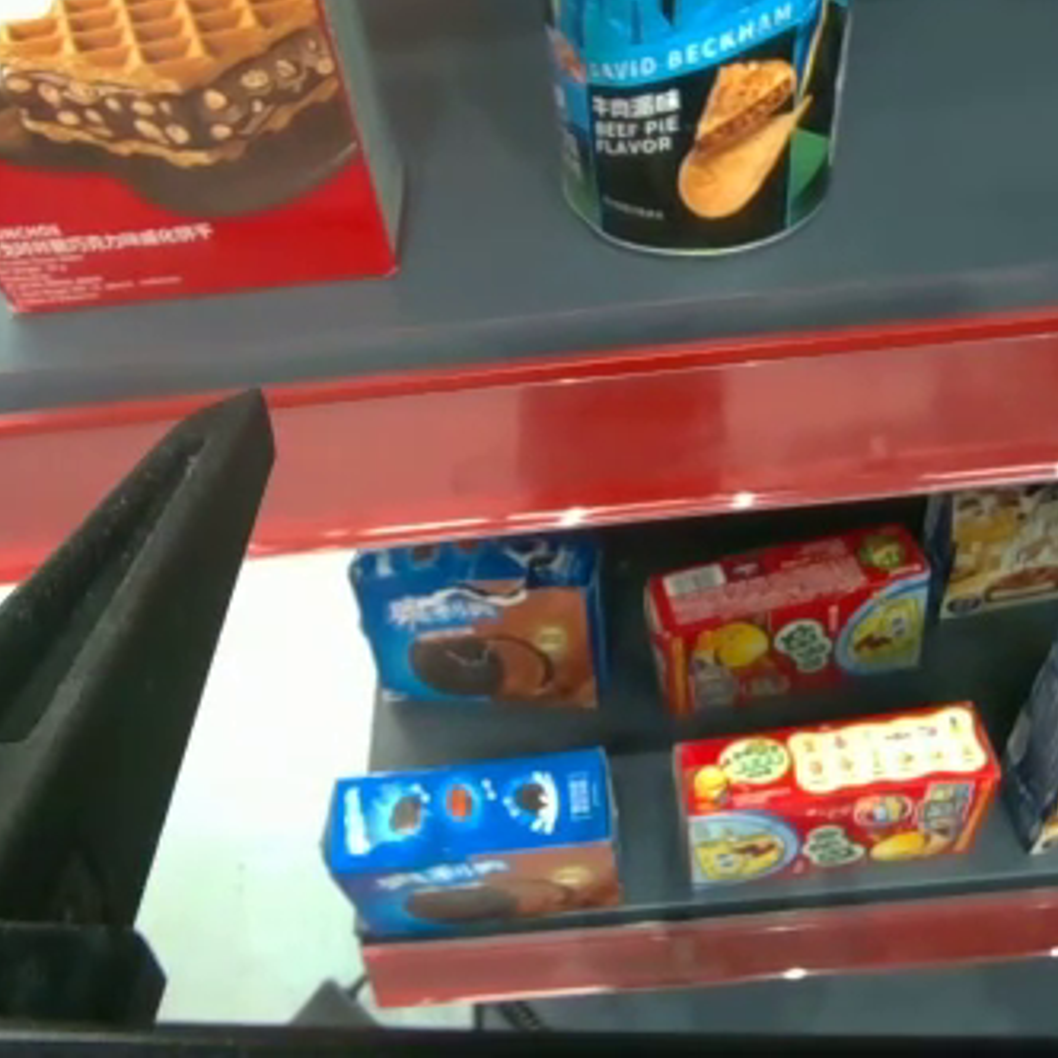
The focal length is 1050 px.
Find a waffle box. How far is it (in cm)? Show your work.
Location: (830, 798)
Endpoints: (688, 817), (997, 773)
Apparent span = sqrt((997 - 688)^2 + (817 - 773)^2) = 312 px
Real span ≈ 14.5 cm
Distance = focal length * real span / apparent span = 1050 * 14.5 / 312 = 48.8 cm
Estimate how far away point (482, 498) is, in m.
0.243
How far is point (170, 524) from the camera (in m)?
0.100
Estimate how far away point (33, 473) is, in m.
0.236
